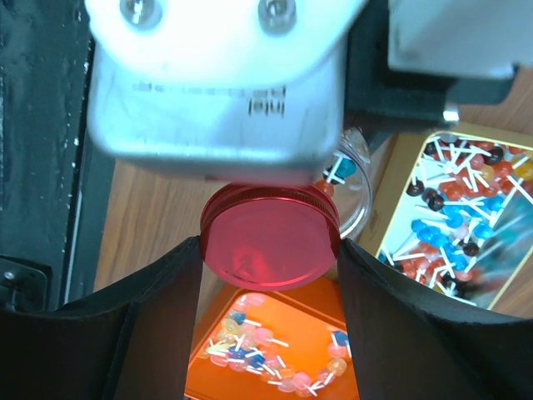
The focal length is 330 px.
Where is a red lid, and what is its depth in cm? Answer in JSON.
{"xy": [269, 237], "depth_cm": 14.4}
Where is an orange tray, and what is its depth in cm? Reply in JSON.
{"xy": [308, 327], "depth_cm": 37.4}
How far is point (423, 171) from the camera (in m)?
0.27
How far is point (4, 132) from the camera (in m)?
0.28
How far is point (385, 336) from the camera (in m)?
0.09
